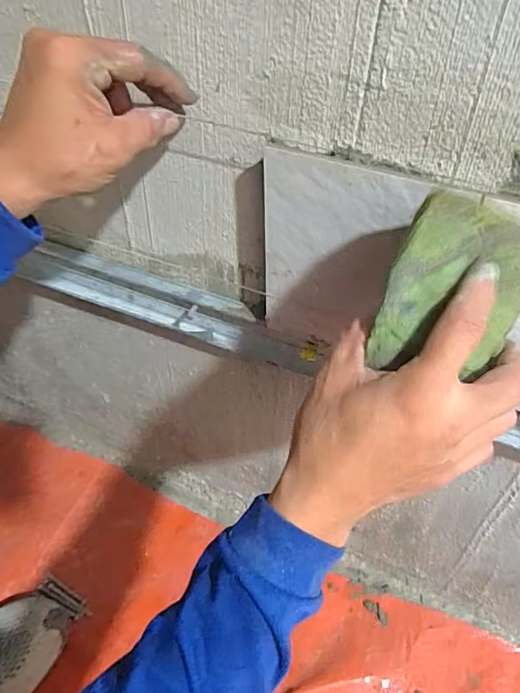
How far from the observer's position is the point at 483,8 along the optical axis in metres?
0.246

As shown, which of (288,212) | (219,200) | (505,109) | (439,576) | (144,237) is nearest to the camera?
(505,109)

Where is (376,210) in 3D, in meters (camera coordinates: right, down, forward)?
(0.079, -0.088, 0.312)

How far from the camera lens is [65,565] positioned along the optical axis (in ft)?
2.221

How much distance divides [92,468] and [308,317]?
56.2cm

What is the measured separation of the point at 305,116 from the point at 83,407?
59.0 cm

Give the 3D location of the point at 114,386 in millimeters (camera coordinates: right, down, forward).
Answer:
(-188, 60, 681)

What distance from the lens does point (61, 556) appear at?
0.687 meters

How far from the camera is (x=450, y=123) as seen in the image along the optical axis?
282mm

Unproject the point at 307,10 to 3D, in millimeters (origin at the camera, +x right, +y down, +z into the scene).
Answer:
(32, -195, 297)

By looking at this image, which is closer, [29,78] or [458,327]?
[458,327]

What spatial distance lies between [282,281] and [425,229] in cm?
16.9

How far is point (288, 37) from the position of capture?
310 mm

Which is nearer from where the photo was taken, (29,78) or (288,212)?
(29,78)

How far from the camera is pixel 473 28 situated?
0.252 meters

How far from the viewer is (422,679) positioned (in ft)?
1.652

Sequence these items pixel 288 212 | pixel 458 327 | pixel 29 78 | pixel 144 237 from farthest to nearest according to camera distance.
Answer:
pixel 144 237, pixel 288 212, pixel 29 78, pixel 458 327

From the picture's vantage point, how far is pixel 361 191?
0.311m

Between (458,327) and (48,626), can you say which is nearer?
(458,327)

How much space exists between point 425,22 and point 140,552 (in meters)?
0.691

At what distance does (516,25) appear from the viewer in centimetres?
24.2

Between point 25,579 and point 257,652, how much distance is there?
1.806 feet

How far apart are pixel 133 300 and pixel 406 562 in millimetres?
461
